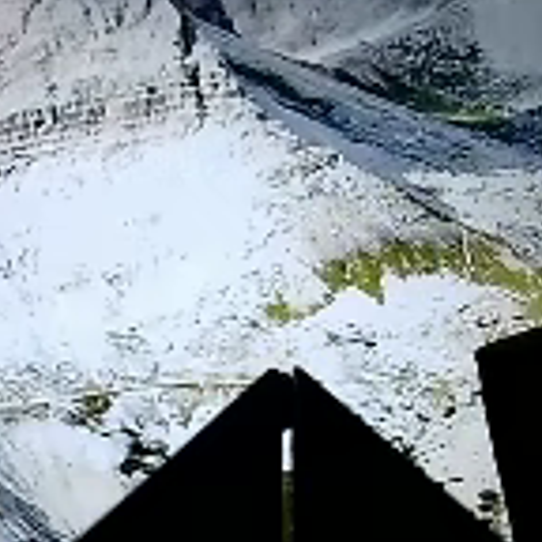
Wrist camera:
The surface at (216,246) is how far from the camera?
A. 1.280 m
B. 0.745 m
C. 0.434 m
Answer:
C.
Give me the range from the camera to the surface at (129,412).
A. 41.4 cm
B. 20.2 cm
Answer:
A.
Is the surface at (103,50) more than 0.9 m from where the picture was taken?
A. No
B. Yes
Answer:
A.
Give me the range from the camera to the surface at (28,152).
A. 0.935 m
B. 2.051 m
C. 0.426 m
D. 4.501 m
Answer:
C.
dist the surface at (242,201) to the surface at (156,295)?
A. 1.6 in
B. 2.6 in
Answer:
B.
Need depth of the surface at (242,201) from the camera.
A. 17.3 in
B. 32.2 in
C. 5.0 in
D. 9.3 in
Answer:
A.
